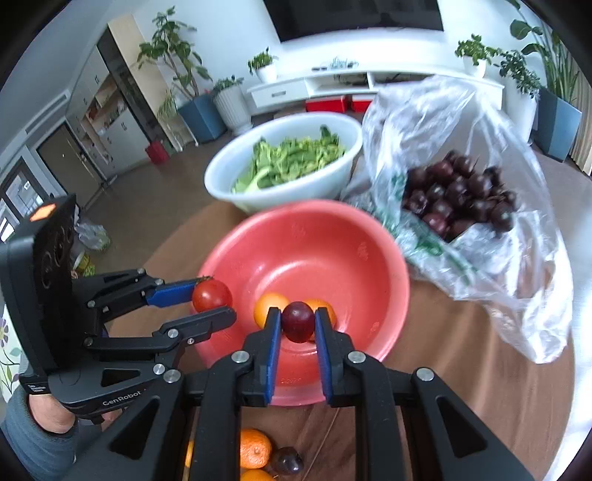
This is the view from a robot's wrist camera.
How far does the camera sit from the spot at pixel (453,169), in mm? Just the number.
209

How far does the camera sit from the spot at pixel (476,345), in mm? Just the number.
150

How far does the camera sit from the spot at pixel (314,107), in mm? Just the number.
1650

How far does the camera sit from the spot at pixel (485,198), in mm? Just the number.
175

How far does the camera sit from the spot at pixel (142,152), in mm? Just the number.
2641

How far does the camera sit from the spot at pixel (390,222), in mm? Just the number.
192

